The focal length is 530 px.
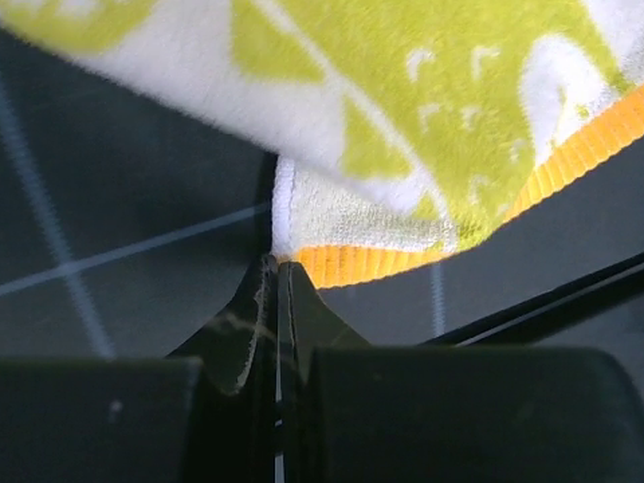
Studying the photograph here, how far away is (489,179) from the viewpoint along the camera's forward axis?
15.9 centimetres

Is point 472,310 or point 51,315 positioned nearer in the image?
point 51,315

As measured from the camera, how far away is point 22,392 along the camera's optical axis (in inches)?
1.28

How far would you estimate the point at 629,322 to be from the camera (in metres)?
0.231

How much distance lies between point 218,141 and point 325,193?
34 mm

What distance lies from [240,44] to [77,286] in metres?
0.076

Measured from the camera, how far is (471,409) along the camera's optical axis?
1.33 inches

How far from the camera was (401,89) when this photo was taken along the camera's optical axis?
0.461ft

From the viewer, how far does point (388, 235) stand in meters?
0.159

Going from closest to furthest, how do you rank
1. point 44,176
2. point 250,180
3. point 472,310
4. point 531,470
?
point 531,470
point 44,176
point 250,180
point 472,310

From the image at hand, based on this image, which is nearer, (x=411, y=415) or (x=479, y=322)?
(x=411, y=415)

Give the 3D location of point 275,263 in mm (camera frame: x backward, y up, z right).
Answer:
(-147, -6, -13)

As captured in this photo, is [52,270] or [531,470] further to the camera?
[52,270]

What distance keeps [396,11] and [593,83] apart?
7.2cm

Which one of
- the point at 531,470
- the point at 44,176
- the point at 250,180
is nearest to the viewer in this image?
the point at 531,470

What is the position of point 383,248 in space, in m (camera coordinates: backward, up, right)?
(-0.161, -0.002, 0.018)

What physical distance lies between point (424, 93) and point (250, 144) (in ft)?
0.162

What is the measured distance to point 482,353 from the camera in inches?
1.44

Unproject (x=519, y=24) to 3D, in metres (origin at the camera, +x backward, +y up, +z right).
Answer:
(-0.147, 0.061, 0.055)

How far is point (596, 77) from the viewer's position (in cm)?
16.3

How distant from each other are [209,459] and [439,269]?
146 mm

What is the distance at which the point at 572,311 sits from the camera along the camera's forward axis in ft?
0.710

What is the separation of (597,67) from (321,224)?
0.098 metres
